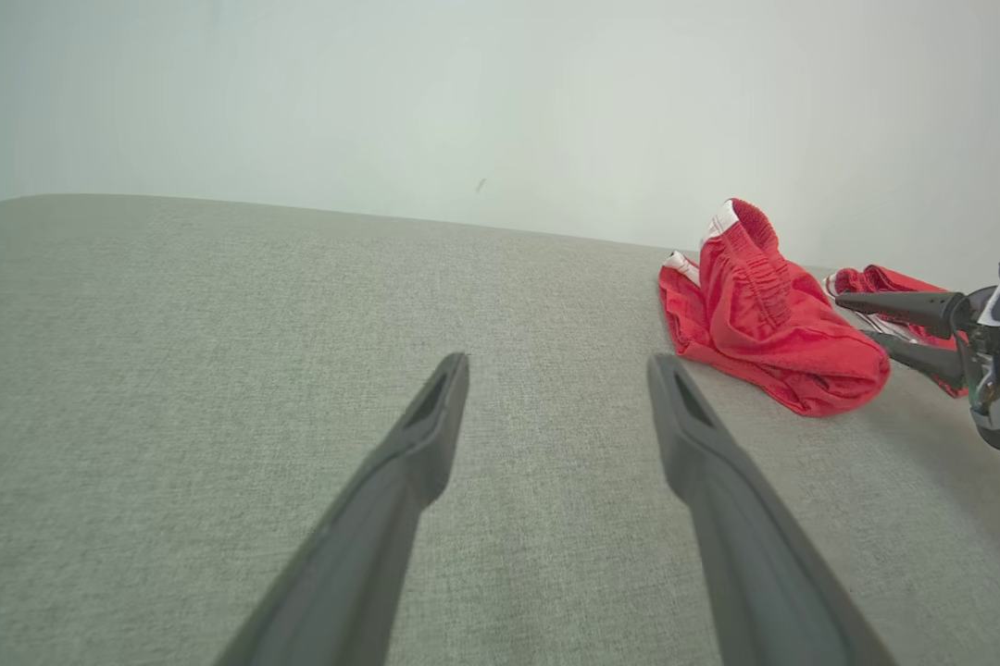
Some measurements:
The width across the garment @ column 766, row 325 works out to 13.6 cm.
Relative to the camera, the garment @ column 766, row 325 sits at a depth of 28.6 cm.
